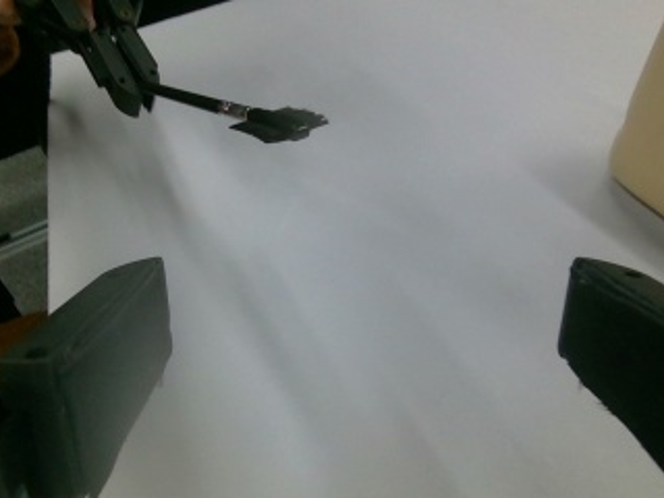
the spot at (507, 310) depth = 20.9 centimeters
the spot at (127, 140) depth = 34.2 centimeters
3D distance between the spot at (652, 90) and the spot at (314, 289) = 18.0 centimeters
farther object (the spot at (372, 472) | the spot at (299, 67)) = The spot at (299, 67)
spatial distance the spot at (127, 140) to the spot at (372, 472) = 29.6 centimeters
